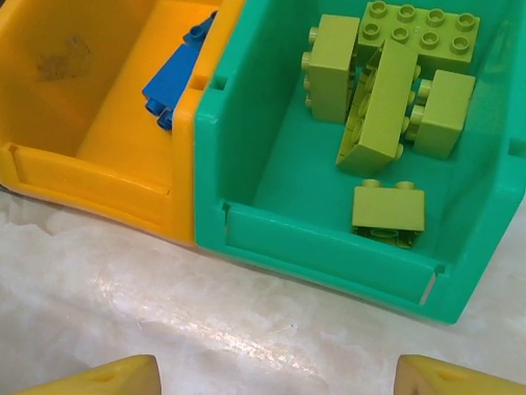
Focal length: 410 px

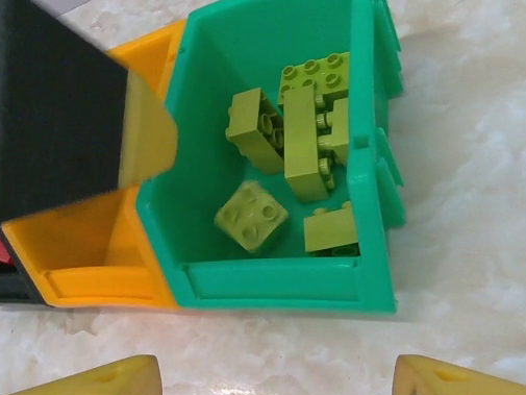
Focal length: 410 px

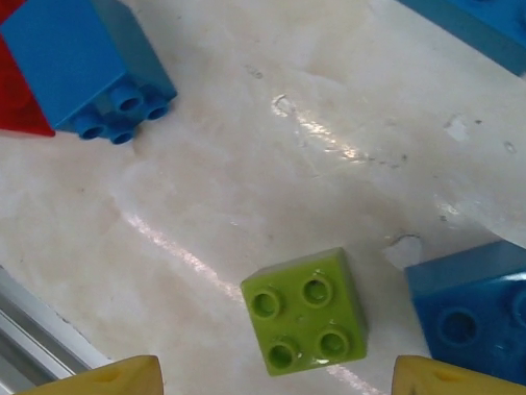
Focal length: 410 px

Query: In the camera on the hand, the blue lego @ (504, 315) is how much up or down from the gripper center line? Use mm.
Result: up 10 mm
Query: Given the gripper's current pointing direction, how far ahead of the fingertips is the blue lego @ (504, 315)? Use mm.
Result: 9 mm
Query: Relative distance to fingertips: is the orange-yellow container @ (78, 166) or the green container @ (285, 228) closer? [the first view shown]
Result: the green container
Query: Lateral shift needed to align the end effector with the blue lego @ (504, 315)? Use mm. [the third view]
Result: right 54 mm
